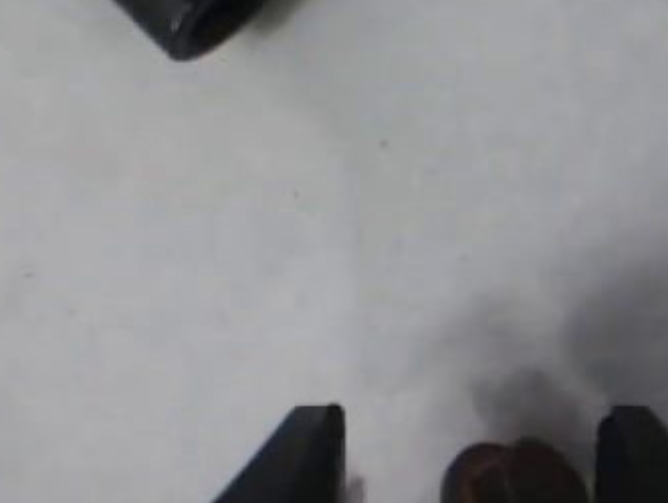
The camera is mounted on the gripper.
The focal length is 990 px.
more distant: the point at (11, 475) or the point at (436, 200): The point at (11, 475)
the point at (11, 475) → the point at (436, 200) length: 0.097 m
straight-line distance the point at (340, 390) to the point at (570, 382): 0.034 m
the point at (570, 382) range from camera: 0.126 m
larger camera distance the point at (525, 67) or the point at (67, 213): The point at (67, 213)
camera range to the point at (142, 362): 0.158 m
lens-to-point at (340, 390) distance: 0.110 m
